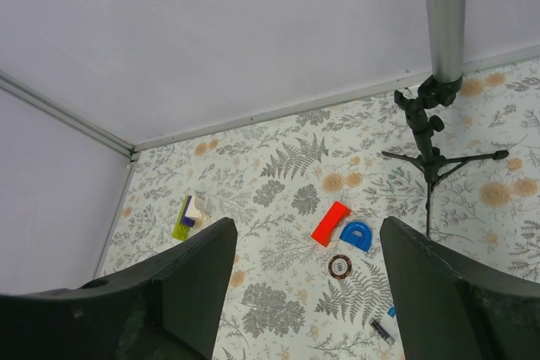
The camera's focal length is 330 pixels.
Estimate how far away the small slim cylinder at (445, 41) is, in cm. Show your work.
Real size ≈ 3.0 cm
Edge pixels: (430, 41), (463, 41)
Size in the image = 463 − 430 = 33 px
Depth = focal length × real size / size in the image = 330 × 3.0 / 33 = 30.0 cm
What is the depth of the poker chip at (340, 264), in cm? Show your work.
Real size ≈ 3.8 cm
Edge pixels: (340, 255), (340, 279)
Size in the image = 279 − 255 = 24 px
Depth = focal length × real size / size in the image = 330 × 3.8 / 24 = 52.2 cm
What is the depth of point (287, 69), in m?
0.642
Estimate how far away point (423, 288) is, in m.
0.095
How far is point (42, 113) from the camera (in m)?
0.790
